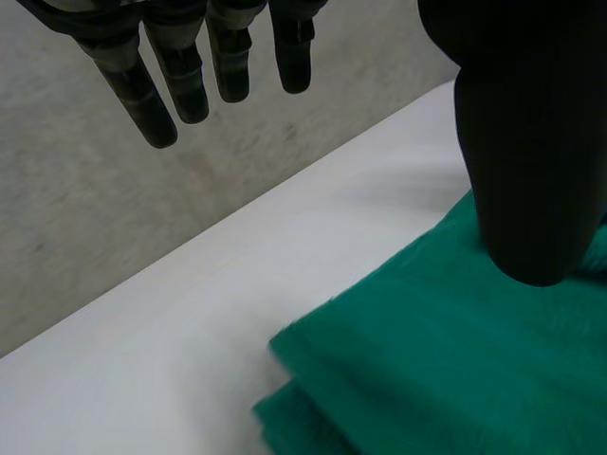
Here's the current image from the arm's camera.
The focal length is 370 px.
Question: Can the camera see the cloth right now? True or false?
Answer: true

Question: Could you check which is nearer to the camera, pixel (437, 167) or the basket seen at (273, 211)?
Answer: I can't see the basket here.

